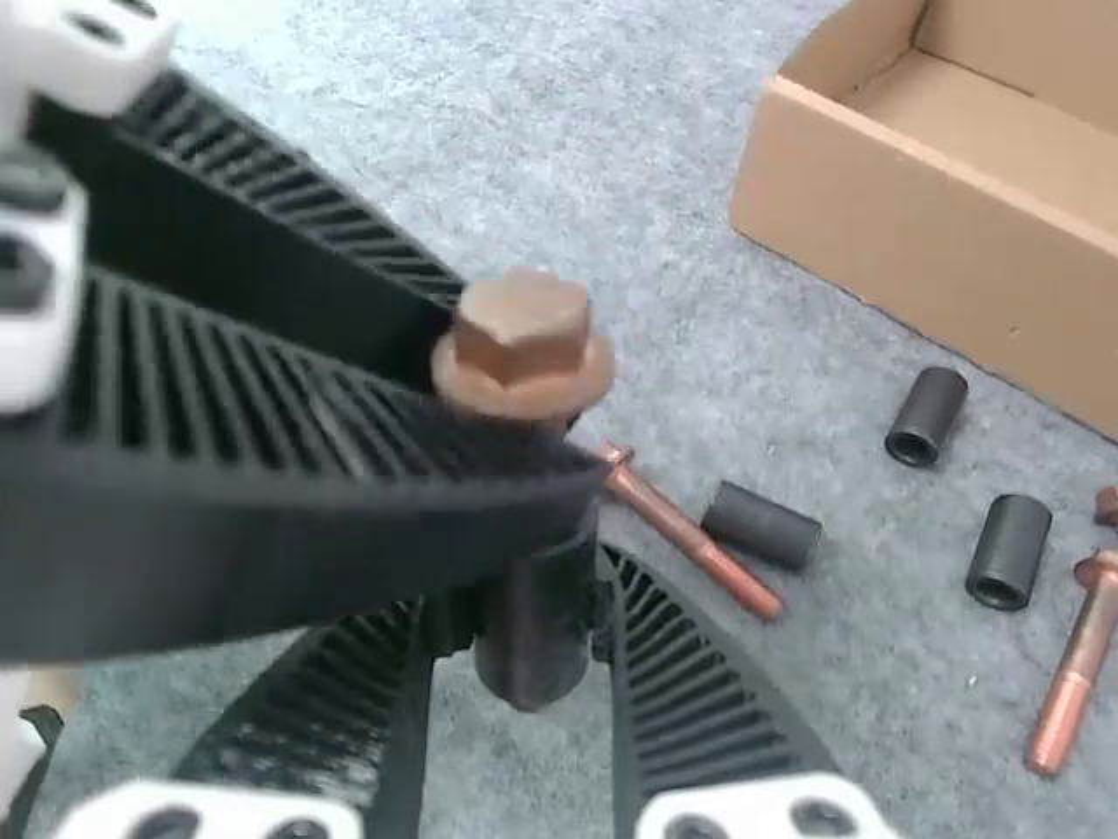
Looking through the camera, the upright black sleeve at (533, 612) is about eleven centimetres away.
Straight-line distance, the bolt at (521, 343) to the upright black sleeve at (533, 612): five centimetres.
